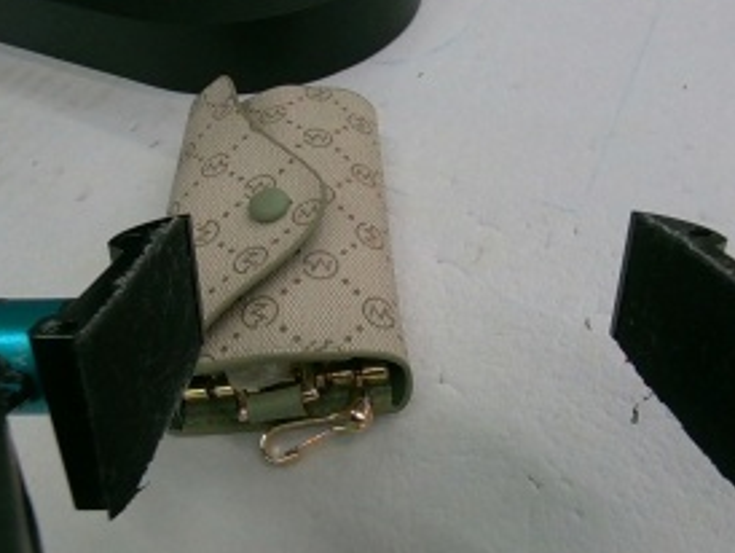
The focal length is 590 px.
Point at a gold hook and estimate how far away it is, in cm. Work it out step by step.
Location: (347, 422)
Endpoints: (264, 452), (372, 409)
Size in pixels = sqrt((372 - 264)^2 + (452 - 409)^2) = 116 px
True size ≈ 2.7 cm
Depth = focal length * true size / size in pixels = 590 * 2.7 / 116 = 13.7 cm
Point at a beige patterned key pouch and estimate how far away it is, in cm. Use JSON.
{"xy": [277, 189], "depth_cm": 14.3}
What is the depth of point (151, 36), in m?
0.22
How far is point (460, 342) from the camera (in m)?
0.15
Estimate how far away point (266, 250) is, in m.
0.13
